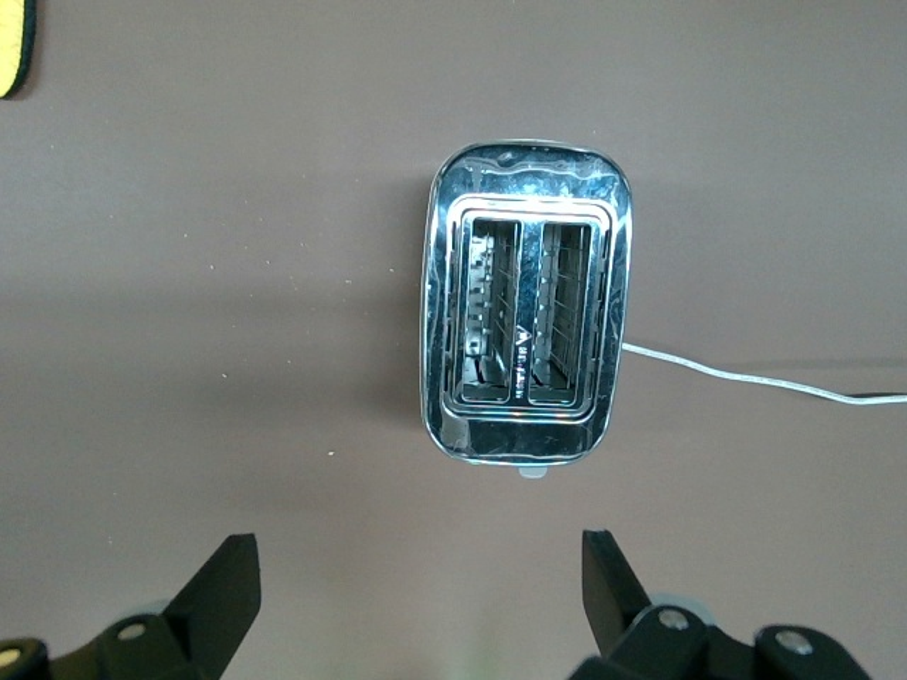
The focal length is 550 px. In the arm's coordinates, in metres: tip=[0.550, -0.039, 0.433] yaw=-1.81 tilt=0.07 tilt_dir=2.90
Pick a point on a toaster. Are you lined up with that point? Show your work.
Toaster: pixel (520, 323)
Going straight down, the gripper lands at: (439, 360)
Offset right in the picture ~ 0.061 m
Offset up in the picture ~ 0.027 m
Picture right, in the arm's axes = (cos(yaw), sin(yaw)) = (cos(-1.81), sin(-1.81)) = (-0.237, -0.972)
Picture up, in the arm's axes = (-sin(yaw), cos(yaw)) = (0.972, -0.237)
Move = offset right * picture right + offset up * picture up = 0.061 * (-0.237, -0.972) + 0.027 * (0.972, -0.237) = (0.012, -0.066) m
Goal = tip + move = (0.550, -0.039) + (0.012, -0.066) = (0.562, -0.105) m
Distance to move = sqrt(0.012**2 + (-0.066)**2) = 0.067 m
Lined up (within 0.02 m)? 0.067 >= 0.02, so no
